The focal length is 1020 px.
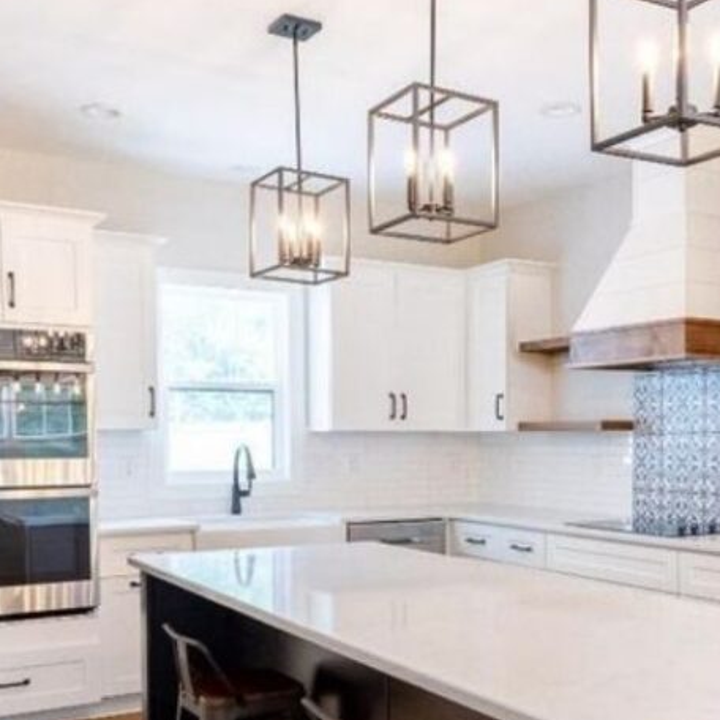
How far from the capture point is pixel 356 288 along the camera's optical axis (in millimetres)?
5798

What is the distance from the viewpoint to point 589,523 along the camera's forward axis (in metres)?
5.10

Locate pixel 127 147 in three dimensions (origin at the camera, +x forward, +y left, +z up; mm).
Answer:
(5262, 1103, 1000)

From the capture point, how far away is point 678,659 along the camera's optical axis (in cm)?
190

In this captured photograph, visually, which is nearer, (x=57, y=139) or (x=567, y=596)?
(x=567, y=596)

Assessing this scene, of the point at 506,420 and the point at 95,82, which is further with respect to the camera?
the point at 506,420

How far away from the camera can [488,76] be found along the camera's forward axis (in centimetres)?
413

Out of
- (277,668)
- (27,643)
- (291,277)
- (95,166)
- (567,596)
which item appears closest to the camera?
(567,596)

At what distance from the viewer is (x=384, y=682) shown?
267 centimetres

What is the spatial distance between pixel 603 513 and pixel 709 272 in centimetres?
159

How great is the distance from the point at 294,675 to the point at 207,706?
41 cm

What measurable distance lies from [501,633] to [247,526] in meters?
3.06

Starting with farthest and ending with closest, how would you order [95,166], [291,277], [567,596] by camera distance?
[95,166] → [291,277] → [567,596]

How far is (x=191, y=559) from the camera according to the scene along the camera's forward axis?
11.8 feet

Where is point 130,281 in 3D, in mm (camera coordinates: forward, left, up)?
(5210, 1100, 359)

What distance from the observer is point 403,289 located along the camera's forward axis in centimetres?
595

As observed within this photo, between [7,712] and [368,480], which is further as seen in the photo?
[368,480]

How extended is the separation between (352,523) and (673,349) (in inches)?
77.6

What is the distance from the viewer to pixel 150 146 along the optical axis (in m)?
5.23

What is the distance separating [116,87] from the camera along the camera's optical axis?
4371 mm

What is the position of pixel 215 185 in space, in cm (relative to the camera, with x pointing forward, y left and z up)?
(587, 77, 93)

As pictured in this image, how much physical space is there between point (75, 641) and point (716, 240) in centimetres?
342

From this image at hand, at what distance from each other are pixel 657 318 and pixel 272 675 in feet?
7.99
